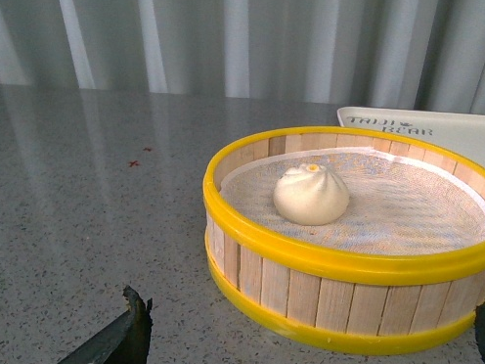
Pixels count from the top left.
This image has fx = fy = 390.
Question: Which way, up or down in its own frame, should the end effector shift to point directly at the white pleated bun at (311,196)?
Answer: To aim directly at the white pleated bun at (311,196), the end effector must shift, in its own frame, down.

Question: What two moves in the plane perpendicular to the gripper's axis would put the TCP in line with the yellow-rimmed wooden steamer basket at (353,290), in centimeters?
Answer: Shift 3.3 centimeters to the right and 5.7 centimeters down.

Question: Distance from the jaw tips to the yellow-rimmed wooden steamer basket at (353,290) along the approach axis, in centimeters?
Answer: Around 8.4 centimeters forward.

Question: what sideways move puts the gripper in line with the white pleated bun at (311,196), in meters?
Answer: 0.018 meters to the right, approximately.

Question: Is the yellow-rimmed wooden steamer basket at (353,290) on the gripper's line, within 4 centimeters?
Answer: no

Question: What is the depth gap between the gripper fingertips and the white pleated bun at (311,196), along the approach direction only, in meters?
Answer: Around 0.179 meters to go.

